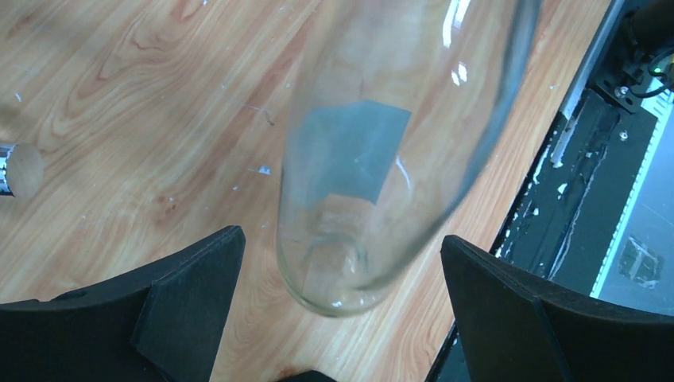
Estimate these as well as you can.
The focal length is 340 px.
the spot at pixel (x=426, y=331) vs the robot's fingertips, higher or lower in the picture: Lower.
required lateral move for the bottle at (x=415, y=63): Right.
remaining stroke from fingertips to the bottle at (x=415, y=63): 23.5 cm.
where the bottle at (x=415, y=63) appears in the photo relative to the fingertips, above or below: Above.
